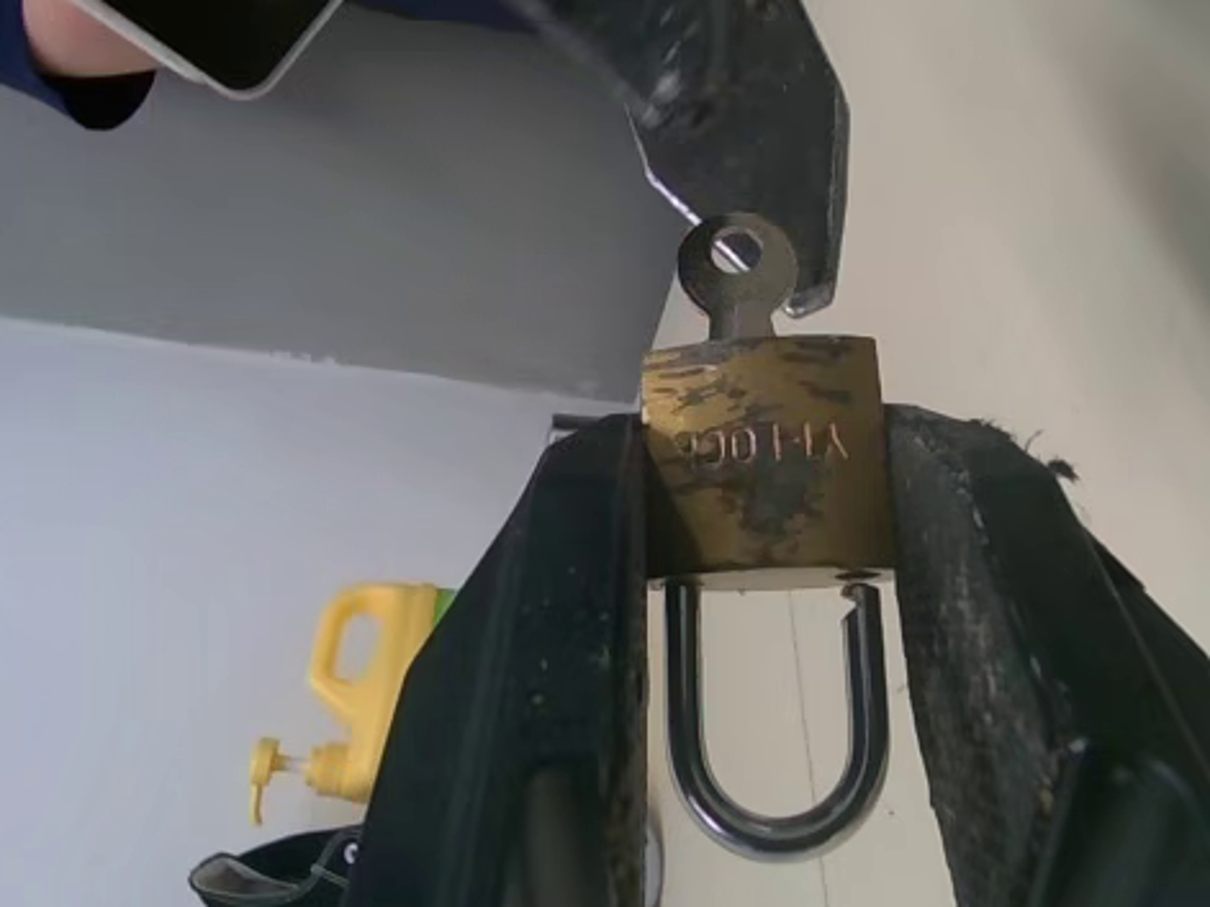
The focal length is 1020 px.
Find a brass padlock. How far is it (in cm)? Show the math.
Location: (764, 420)
Endpoints: (643, 407), (879, 395)
Apparent span = sqrt((879 - 643)^2 + (407 - 395)^2) = 236 px
Actual span: about 2.3 cm
Depth = focal length * actual span / apparent span = 1020 * 2.3 / 236 = 9.9 cm
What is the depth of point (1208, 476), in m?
0.18
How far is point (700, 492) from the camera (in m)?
0.10
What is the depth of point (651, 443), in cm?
9.9
